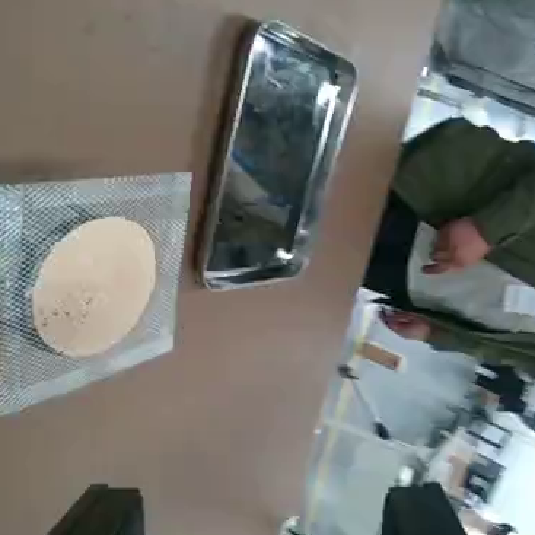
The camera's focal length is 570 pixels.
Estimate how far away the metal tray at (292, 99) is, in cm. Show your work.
Actual size ≈ 26.6 cm
Edges: (252, 284), (305, 36)
Size in the image = √((305 - 252)² + (284 - 36)²) = 254 px
Distance = focal length · actual size / size in the image = 570 · 26.6 / 254 = 59.7 cm
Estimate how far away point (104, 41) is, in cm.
39.5
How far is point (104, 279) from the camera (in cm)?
31.2
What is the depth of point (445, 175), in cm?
97.1
